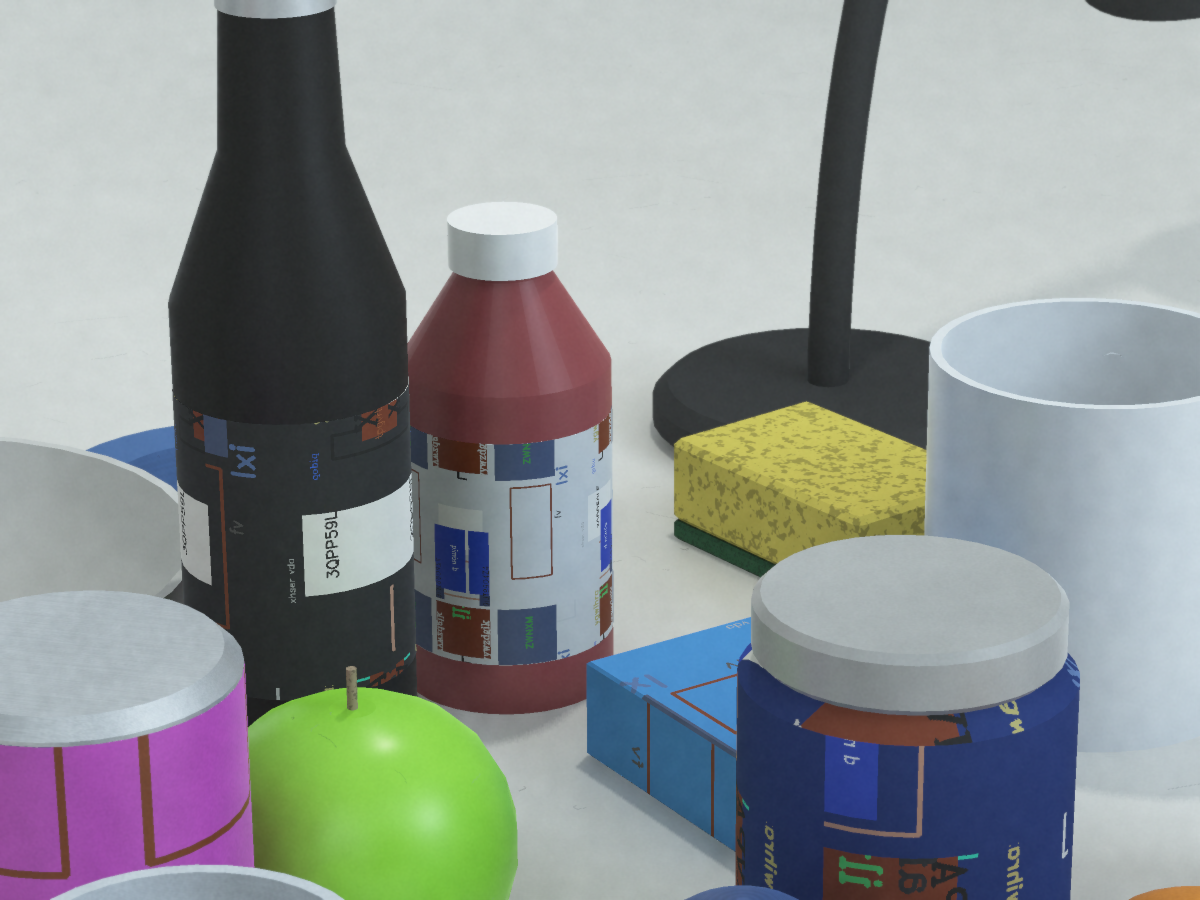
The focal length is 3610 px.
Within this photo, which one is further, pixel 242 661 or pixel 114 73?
pixel 114 73

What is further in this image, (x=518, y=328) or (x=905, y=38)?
(x=905, y=38)

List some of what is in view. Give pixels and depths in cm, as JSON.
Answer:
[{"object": "mug", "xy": [1084, 488], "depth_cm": 95.1}]

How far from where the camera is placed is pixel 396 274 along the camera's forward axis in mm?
908

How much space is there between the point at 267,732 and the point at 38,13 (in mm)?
962

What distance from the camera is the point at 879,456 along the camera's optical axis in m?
1.094

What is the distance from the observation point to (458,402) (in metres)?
0.972

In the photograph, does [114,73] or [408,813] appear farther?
[114,73]

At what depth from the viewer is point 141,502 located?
3.347 ft

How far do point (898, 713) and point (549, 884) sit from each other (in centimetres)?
14.3

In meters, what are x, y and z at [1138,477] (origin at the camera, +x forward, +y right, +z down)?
(0.949, 0.142, 0.007)

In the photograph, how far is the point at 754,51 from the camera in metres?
1.666

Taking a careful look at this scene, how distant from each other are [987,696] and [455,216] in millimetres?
250

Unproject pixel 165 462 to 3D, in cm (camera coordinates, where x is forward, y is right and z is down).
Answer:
(113.0, -13.6, 0.4)

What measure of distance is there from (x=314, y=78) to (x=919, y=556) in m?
0.187

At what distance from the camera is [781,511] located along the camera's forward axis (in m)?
1.074

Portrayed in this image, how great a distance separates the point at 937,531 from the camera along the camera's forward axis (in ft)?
3.244

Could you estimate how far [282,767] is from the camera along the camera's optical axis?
82.8 cm
